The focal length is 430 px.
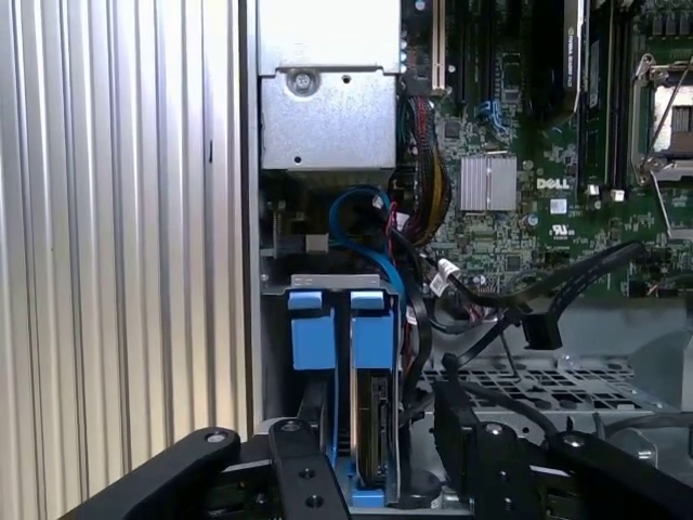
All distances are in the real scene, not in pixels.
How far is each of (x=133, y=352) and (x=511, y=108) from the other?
37.6 cm

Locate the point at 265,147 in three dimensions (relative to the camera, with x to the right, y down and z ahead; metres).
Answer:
(-0.038, -0.054, 0.198)

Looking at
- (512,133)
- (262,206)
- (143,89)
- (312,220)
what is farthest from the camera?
(143,89)

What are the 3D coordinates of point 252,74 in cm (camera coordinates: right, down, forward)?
(-4.3, -8.6, 19.2)

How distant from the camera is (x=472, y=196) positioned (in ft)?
1.098

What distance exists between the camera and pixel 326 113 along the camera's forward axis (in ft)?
0.647

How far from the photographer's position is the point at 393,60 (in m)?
0.194

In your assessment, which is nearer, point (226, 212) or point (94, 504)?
point (94, 504)

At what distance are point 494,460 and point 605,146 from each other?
293 millimetres

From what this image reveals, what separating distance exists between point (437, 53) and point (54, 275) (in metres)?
0.369

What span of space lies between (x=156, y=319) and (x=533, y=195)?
1.091 ft

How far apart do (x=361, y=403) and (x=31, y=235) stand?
0.333 metres

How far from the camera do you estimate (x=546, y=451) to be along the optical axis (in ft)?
0.362

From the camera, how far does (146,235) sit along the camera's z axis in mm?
367

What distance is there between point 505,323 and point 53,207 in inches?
15.30

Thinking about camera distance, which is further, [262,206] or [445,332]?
[445,332]

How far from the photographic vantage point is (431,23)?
0.325 m

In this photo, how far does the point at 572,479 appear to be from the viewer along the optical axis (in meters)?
0.102

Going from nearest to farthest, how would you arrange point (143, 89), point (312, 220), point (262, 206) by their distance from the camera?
point (262, 206)
point (312, 220)
point (143, 89)

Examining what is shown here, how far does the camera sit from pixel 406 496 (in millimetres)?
237

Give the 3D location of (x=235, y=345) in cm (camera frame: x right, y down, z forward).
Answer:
(-9.8, 7.0, 37.3)

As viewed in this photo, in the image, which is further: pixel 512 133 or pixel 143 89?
pixel 143 89

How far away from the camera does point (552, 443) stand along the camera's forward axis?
10.8 centimetres
